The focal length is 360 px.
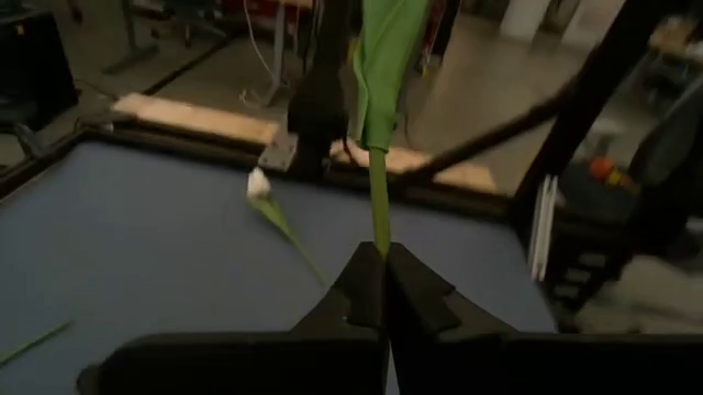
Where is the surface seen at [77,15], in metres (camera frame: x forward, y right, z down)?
(3.369, -2.648, -1.773)

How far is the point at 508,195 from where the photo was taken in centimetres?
64.1

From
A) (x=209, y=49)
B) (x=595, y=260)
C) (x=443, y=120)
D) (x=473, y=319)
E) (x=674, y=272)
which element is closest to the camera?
(x=473, y=319)

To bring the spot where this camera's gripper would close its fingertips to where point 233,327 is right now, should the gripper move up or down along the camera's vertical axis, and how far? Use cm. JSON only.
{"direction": "down", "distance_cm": 11.5}

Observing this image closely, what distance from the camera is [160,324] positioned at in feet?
1.186

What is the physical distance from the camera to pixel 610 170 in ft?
4.908

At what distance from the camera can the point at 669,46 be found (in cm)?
403.4

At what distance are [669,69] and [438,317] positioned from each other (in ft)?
18.587

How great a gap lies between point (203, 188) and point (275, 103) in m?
2.350

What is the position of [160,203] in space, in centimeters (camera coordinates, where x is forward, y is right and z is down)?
(49.6, -27.1, 0.4)

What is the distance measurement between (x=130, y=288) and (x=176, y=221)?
113mm

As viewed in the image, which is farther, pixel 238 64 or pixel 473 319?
pixel 238 64

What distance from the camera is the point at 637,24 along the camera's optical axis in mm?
415

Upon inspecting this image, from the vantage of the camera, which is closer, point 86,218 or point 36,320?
point 36,320

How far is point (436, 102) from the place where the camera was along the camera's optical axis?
3.316 meters

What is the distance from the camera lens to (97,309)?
361 millimetres

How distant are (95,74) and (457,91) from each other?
315.1cm

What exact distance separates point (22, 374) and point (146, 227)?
192 millimetres

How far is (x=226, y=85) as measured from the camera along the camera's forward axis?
2.858 m

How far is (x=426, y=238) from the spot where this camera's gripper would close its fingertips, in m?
0.446

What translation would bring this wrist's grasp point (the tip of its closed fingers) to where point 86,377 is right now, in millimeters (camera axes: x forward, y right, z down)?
(175, -227, 124)

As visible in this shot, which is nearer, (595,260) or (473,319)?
(473,319)

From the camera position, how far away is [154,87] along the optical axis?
2611 mm

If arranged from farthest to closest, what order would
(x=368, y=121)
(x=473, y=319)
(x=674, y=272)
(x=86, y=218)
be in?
(x=674, y=272)
(x=86, y=218)
(x=368, y=121)
(x=473, y=319)

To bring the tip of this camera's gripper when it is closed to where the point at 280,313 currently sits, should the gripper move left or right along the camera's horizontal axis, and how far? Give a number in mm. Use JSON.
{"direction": "left", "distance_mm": 92}

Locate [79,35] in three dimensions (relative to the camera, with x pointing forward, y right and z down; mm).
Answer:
(3042, -2373, -1430)

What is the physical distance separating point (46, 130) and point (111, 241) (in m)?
2.189
